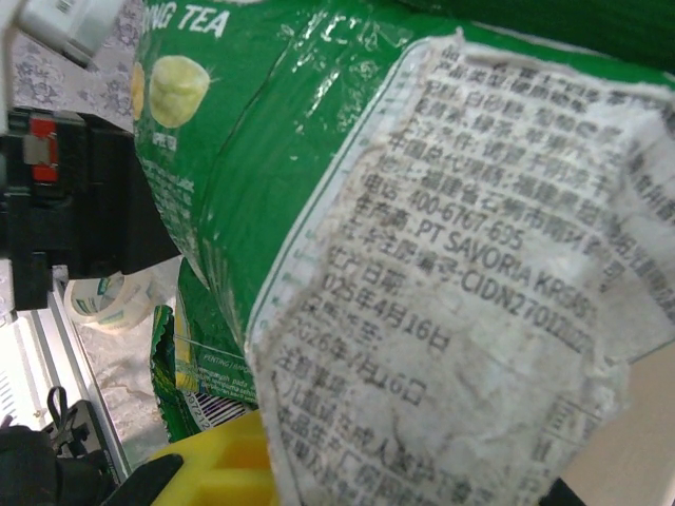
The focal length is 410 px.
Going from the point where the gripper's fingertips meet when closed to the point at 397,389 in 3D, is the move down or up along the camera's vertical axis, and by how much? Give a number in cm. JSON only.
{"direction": "up", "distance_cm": 2.0}

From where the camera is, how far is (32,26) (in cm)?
14.0

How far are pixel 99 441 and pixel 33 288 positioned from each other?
0.433m

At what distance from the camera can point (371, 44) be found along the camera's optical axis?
2.14 inches

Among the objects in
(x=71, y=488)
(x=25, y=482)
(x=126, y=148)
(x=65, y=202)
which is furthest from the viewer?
(x=71, y=488)

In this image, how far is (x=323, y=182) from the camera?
52 mm

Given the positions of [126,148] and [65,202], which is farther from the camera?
[126,148]

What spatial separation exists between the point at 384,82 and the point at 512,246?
2.6cm

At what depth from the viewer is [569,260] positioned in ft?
0.154

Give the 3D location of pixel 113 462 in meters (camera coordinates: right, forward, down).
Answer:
(-0.259, 0.467, 0.240)

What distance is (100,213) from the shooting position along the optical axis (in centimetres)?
16.6

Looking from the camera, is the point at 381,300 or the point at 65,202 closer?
the point at 381,300

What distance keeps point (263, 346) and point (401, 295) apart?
1.9 cm

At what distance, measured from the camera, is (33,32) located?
141mm

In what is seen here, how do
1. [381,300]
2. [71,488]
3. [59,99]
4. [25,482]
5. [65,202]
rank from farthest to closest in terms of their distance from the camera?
[59,99] → [71,488] → [25,482] → [65,202] → [381,300]

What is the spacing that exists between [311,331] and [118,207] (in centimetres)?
15.1

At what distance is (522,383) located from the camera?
0.151 ft

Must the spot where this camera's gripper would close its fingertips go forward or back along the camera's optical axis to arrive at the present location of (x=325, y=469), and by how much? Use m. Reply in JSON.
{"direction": "back", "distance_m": 0.045}

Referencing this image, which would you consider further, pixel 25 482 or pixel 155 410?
pixel 155 410

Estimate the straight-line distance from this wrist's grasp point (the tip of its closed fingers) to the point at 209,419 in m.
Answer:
0.035

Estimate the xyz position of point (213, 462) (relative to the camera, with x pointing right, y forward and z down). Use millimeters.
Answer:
(-20, 64, 33)

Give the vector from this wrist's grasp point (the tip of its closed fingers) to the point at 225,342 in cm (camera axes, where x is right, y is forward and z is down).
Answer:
(-2.7, 0.1, -1.5)

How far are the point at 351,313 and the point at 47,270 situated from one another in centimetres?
13.8

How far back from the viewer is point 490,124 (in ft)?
0.164

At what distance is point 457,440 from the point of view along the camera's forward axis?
0.151 ft

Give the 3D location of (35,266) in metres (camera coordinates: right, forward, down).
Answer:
(-0.103, 0.138, 0.004)

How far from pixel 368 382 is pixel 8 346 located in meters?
0.726
